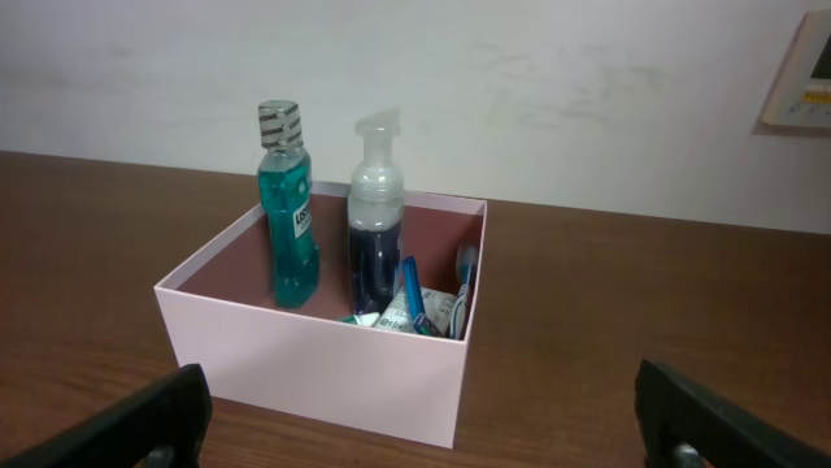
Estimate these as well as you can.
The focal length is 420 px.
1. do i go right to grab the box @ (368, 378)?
no
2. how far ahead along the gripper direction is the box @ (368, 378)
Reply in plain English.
Close to 12.0 cm.
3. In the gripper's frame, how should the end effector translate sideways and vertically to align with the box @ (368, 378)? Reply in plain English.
Aligning the claw with the box @ (368, 378) in the tool frame takes 2.7 cm to the left and 11.3 cm down.
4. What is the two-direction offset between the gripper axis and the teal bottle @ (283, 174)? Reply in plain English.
You'd move 10.0 cm to the left and 2.3 cm down.
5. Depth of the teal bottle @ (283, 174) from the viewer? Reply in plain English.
Looks like 32.4 cm.
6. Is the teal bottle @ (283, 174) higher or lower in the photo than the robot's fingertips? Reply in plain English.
The teal bottle @ (283, 174) is higher in the photo.
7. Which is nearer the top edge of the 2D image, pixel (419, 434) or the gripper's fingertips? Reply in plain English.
The gripper's fingertips are closer to the top edge than pixel (419, 434).
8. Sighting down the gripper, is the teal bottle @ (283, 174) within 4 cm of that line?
no
